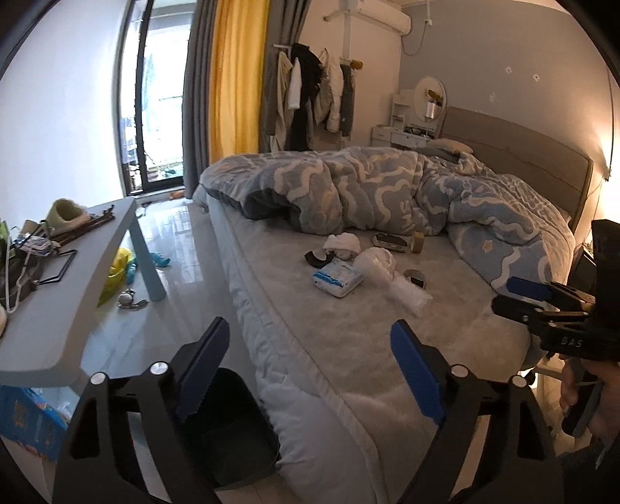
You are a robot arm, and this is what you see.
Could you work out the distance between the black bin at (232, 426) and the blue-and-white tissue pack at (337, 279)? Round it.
50cm
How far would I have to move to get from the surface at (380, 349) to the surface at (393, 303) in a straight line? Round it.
9cm
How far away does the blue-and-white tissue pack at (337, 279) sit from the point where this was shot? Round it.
35cm
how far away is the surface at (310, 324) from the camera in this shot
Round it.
30cm
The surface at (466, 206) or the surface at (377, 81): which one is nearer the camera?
The surface at (466, 206)
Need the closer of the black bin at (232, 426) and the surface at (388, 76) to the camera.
The black bin at (232, 426)
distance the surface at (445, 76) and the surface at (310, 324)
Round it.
270cm
